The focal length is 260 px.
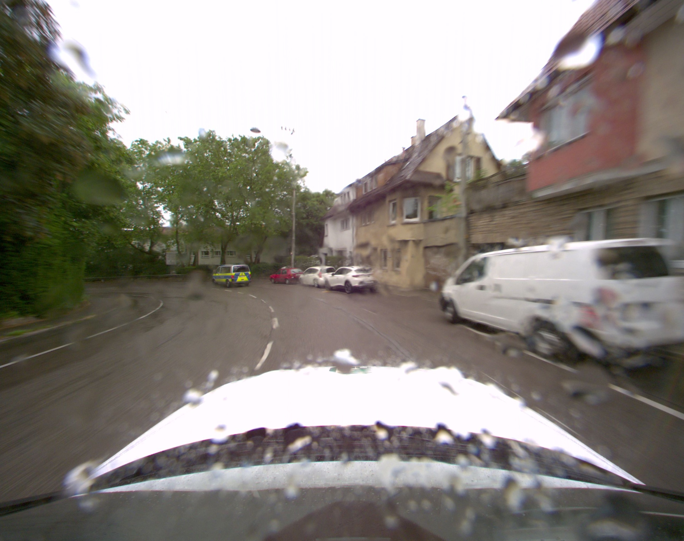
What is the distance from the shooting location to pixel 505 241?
9692 mm

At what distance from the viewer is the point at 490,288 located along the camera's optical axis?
17.2 ft

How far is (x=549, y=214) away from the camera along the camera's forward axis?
804 cm

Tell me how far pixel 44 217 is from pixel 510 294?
550 inches

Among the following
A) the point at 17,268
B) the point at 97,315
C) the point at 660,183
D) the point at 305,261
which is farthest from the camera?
the point at 305,261

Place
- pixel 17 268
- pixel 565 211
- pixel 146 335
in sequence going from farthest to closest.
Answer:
pixel 17 268, pixel 565 211, pixel 146 335

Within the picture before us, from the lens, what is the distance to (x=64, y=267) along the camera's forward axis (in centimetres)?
1039

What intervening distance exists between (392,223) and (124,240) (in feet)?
113

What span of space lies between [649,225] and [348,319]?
7548mm

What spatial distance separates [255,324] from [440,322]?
521 centimetres

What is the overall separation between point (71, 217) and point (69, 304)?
368 centimetres

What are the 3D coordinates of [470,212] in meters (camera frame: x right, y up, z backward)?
(5.07, 2.27, -10.52)

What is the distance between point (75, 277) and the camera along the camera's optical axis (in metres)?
11.3

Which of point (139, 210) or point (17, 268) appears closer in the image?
point (17, 268)

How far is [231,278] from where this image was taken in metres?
21.6

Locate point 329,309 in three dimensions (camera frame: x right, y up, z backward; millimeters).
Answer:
(-652, -1468, -9425)

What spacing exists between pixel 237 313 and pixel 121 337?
3418 millimetres

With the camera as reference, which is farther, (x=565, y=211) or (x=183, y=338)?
(x=565, y=211)

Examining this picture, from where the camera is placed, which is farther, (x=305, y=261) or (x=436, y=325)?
(x=305, y=261)

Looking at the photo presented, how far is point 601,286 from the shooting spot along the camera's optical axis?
3.47m

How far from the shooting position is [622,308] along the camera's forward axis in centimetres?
341

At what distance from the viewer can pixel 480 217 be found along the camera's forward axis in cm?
1066

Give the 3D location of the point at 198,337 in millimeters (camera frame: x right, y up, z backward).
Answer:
(-3695, -1668, -6356)
